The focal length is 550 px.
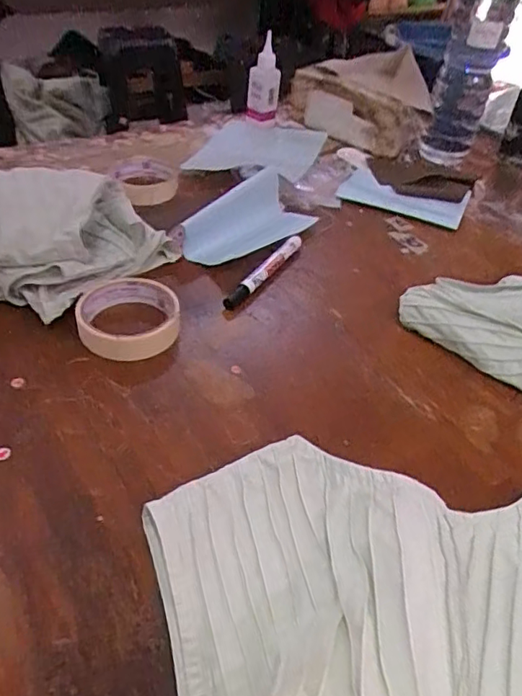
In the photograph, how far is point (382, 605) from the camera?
278 millimetres

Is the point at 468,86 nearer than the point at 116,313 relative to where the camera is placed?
No

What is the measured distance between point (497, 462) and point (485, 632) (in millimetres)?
139

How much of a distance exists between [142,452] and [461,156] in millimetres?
651

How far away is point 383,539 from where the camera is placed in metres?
0.314

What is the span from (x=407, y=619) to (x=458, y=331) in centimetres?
29.2

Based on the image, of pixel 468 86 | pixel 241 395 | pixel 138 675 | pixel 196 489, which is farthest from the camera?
pixel 468 86

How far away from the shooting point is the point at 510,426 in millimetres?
444

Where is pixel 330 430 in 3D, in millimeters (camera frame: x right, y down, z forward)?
(55, 65, 430)

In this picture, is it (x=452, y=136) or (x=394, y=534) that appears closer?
(x=394, y=534)

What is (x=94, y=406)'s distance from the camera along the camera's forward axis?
0.434 meters

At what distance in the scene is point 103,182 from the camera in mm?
549

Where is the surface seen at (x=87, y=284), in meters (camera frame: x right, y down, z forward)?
(-0.158, -0.058, 0.500)

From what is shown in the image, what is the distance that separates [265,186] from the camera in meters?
0.642

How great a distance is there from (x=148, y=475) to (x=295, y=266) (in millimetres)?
293

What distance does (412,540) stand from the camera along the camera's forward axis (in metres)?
0.307

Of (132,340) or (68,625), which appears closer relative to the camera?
(68,625)

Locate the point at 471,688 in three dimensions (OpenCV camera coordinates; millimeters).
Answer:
(106, 172, 277)

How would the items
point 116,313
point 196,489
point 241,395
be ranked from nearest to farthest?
point 196,489 < point 241,395 < point 116,313

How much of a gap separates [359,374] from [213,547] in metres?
0.209

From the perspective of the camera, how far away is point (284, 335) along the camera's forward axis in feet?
1.682

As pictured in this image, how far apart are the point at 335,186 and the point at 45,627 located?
60.6 cm

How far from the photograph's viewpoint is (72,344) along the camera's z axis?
0.476m
